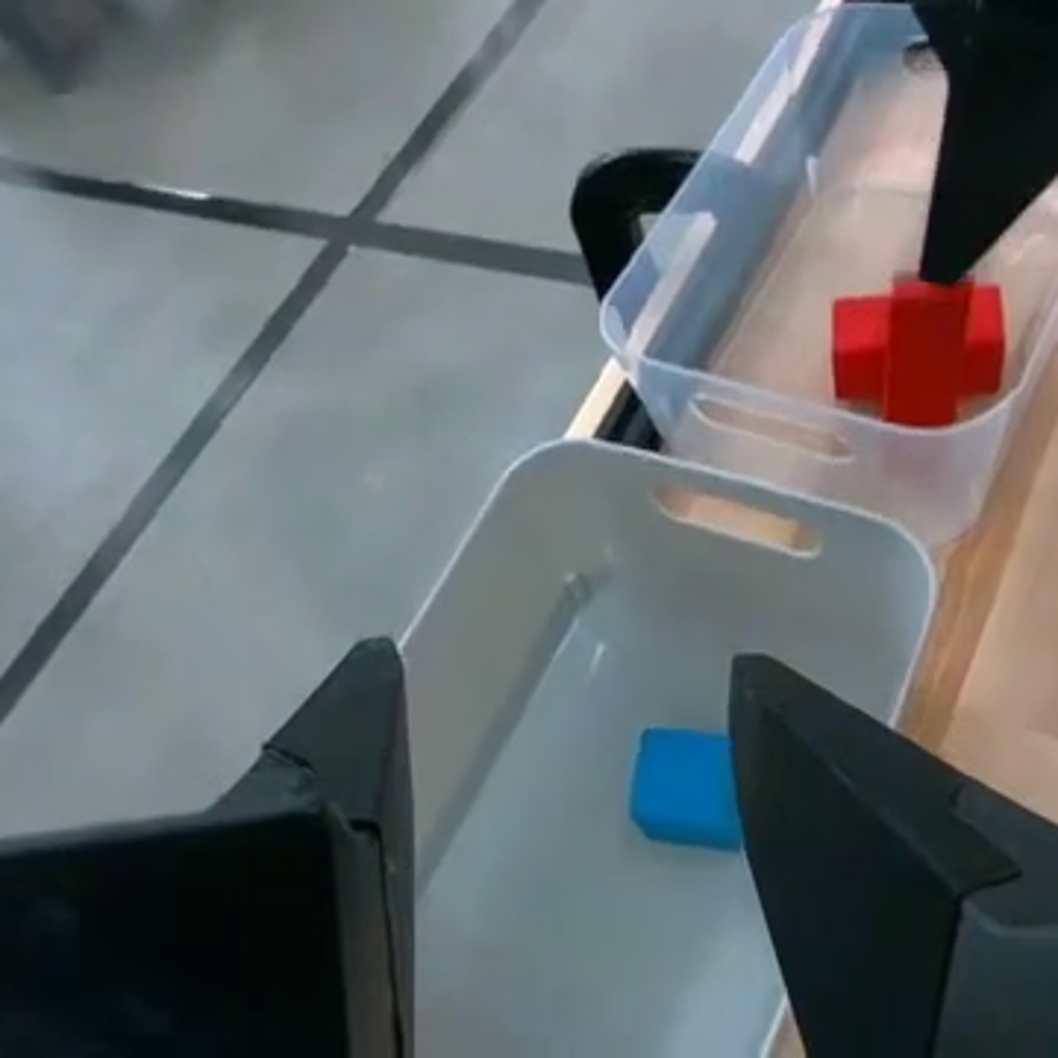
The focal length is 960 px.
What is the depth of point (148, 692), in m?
1.573
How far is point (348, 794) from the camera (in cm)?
6.5
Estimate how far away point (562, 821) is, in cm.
32.4
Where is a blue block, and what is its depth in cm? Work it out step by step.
Location: (686, 774)
Endpoints: (684, 842), (696, 734)
Size in the image = √((696 − 684)² + (842 − 734)²) = 109 px
Actual size ≈ 3.3 cm
Depth = focal length × actual size / size in the image = 960 × 3.3 / 109 = 29.1 cm
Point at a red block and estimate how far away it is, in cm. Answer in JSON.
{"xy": [862, 312], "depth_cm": 36.2}
